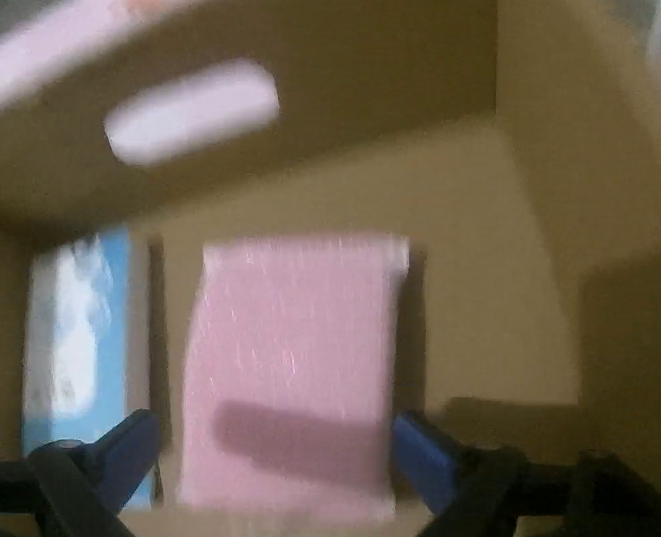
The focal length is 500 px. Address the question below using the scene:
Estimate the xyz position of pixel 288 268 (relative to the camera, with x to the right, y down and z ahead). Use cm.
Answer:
(-1.6, 0.0, 19.0)

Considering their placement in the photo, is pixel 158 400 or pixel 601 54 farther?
pixel 158 400

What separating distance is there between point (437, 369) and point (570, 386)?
0.052 m

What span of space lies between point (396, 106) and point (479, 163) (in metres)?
0.042

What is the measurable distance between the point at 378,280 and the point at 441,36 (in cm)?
9.9

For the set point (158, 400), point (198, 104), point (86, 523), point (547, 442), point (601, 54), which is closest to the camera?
point (86, 523)

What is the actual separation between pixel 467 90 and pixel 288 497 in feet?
0.582

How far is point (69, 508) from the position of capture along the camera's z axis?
0.062m

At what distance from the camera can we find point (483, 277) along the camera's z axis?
0.623ft

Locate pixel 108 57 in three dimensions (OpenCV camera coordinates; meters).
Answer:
(-0.080, -0.082, 0.164)

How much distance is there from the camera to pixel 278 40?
0.561 feet

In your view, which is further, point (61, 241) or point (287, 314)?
point (61, 241)

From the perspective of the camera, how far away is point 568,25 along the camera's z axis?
0.124 m

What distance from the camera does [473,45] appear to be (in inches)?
7.21

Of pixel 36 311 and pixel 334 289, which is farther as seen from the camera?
pixel 36 311

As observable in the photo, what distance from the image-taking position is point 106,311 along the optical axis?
0.217 m

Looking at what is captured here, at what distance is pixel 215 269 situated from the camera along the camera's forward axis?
0.196 meters

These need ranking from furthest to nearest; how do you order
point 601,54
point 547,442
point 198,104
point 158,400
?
point 198,104, point 158,400, point 547,442, point 601,54

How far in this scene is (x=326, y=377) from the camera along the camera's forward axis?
0.558 feet

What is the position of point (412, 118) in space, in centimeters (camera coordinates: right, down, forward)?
(3.7, -6.6, 21.2)

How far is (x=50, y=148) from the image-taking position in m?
0.195

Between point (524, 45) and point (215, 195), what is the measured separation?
0.510ft

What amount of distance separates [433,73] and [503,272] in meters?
0.085
